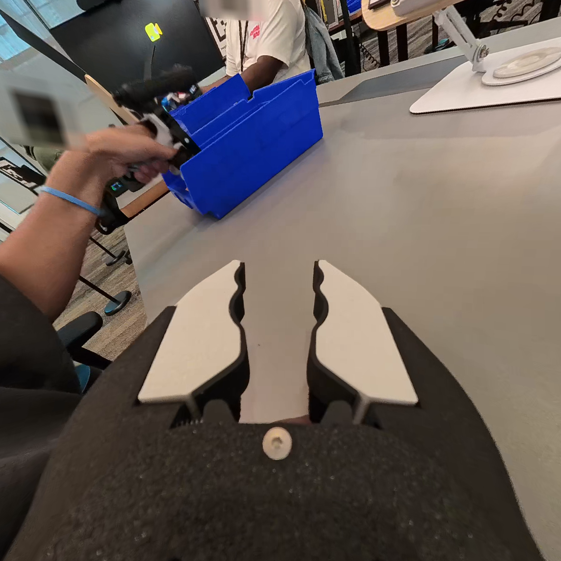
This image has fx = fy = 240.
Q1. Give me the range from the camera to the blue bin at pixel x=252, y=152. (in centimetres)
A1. ~38.7cm.

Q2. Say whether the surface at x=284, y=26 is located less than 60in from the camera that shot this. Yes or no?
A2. Yes.

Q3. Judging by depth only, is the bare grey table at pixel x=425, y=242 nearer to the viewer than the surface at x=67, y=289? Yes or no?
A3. Yes.

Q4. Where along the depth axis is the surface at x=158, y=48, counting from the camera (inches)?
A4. ~114.4in.

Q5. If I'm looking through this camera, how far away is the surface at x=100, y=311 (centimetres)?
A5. ~202.5cm.

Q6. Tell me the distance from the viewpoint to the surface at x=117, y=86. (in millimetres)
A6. ~2869mm.

